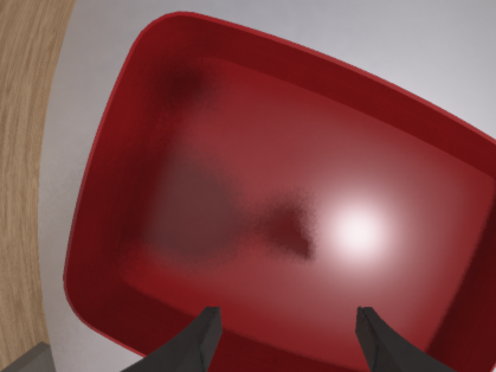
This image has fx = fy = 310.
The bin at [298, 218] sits 97 mm from the gripper's fingertips.
